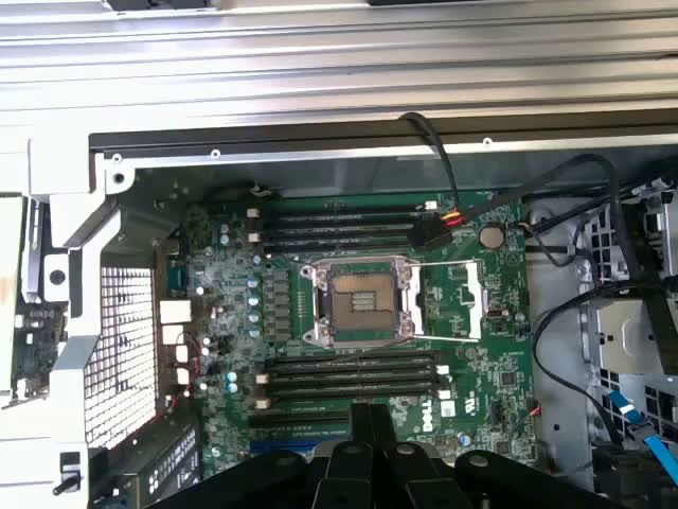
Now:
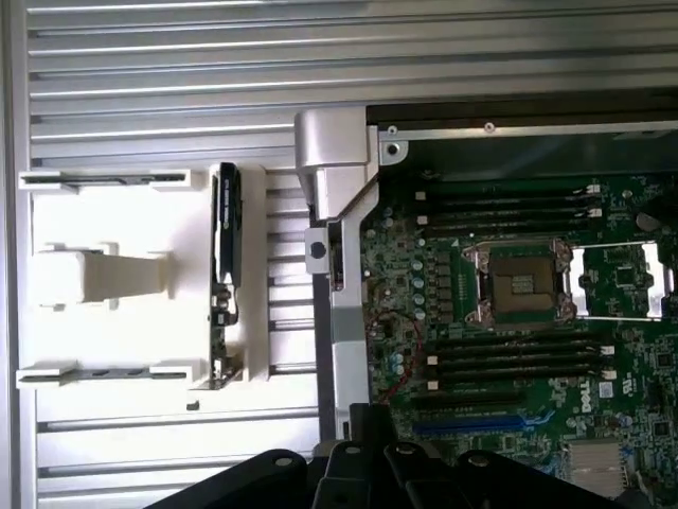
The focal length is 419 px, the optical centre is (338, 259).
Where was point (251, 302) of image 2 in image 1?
hidden
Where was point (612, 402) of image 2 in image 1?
[454, 421]
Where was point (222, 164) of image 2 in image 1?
hidden
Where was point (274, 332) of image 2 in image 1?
hidden
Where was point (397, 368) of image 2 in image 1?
[230, 386]
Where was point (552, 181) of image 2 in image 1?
[395, 197]
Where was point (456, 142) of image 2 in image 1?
[200, 167]
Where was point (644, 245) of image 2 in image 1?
[468, 264]
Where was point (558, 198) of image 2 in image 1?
[402, 214]
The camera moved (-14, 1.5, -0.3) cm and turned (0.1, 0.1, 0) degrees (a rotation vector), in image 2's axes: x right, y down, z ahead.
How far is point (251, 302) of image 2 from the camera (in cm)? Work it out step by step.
Same point in image 1: hidden, so can't triangulate
Depth ≈ 37.2 cm
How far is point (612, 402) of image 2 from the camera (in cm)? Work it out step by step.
Same point in image 1: (454, 421)
Lens distortion: small
Without the rotation = (454, 421) rotated by (-0.1, -0.1, 0) degrees = (453, 422)
Disparity in x = 453 - 612 = -159 px
Pixels from centre = 453 - 338 = 115 px
Depth = (focal length × move right - pixels from centre × move ahead) / disparity = (419 × (-14) - 115 × (-0.3)) / (-159) = (-5866 - (-34.5)) / (-159) = -5831.5 / (-159) = 36.7 cm
